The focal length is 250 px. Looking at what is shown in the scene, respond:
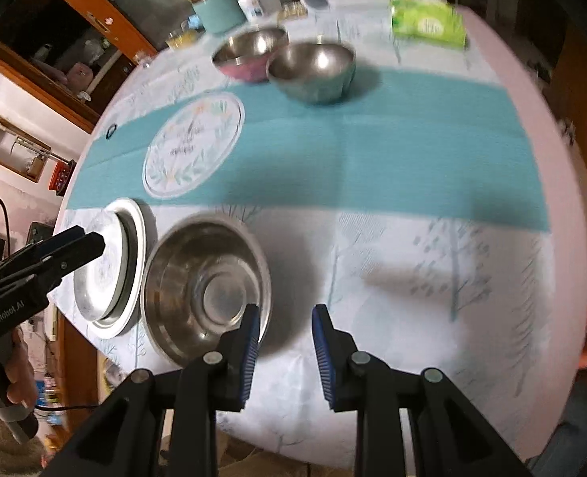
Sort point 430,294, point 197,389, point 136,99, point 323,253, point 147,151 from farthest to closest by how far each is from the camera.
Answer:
point 136,99, point 147,151, point 323,253, point 430,294, point 197,389

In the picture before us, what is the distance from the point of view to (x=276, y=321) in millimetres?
217

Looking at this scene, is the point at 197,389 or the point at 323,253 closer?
the point at 197,389

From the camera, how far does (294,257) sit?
23.0 cm

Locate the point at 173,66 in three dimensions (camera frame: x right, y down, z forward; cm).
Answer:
(-31.1, -46.1, 47.0)

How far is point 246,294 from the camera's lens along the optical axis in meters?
0.233

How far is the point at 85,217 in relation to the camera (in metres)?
0.392

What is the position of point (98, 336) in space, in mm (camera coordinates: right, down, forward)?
(-303, 150, 268)

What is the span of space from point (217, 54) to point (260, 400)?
47.0 centimetres

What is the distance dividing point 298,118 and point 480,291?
276mm

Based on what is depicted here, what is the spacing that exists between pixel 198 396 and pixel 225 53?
1.419 ft

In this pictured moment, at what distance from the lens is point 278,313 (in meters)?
0.219

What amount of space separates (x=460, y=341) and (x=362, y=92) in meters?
0.297

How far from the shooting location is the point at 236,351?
0.272ft

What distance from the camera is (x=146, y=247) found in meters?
0.294

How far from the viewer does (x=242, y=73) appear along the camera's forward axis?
285mm

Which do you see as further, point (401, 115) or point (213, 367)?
point (401, 115)

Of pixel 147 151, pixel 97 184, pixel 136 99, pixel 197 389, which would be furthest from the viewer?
pixel 136 99

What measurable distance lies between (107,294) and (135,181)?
19.6 centimetres

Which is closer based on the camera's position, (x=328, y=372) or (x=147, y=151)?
(x=328, y=372)

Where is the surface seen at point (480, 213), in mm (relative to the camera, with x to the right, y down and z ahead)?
(182, -26, 186)

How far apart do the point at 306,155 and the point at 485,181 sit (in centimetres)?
19.8

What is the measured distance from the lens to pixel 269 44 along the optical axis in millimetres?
286
